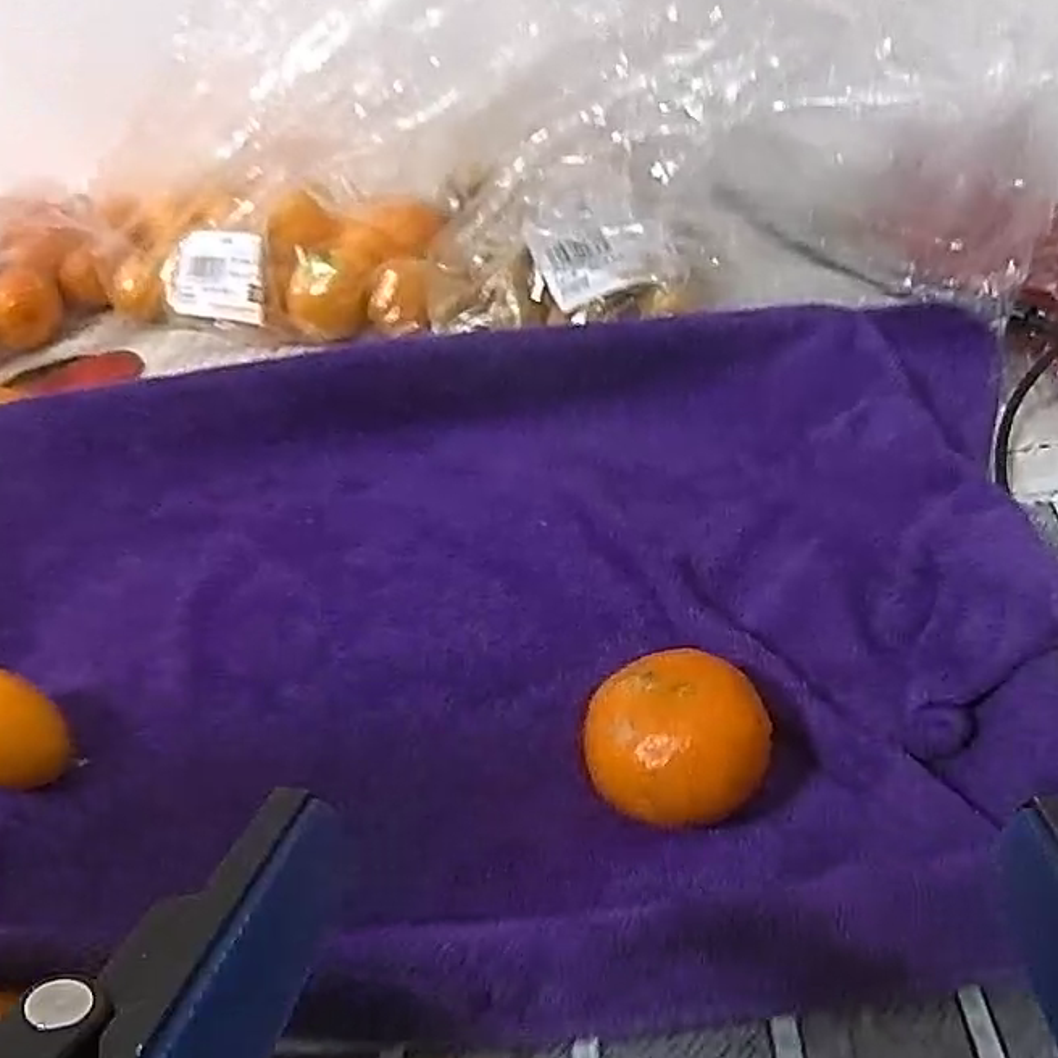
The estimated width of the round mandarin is 4.3 cm.
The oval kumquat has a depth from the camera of 21.1 cm.
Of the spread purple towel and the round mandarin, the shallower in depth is the round mandarin.
